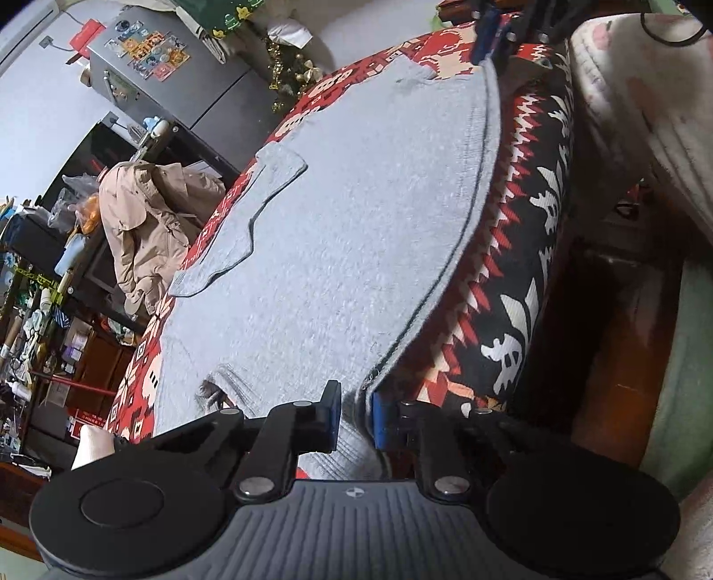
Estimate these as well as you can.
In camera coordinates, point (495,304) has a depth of 0.158 meters.
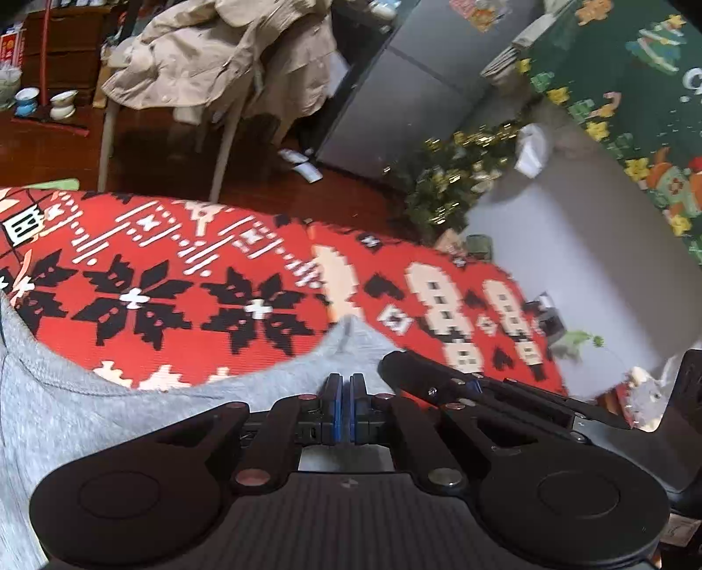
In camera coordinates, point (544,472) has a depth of 0.054 meters.
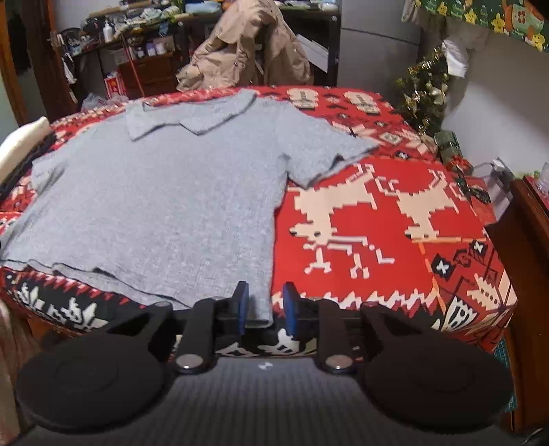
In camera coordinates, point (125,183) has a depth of 0.294 meters.
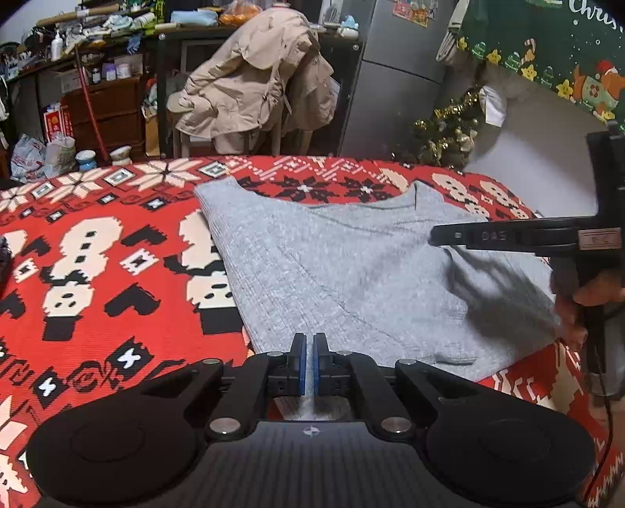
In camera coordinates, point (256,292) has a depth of 0.194 meters.
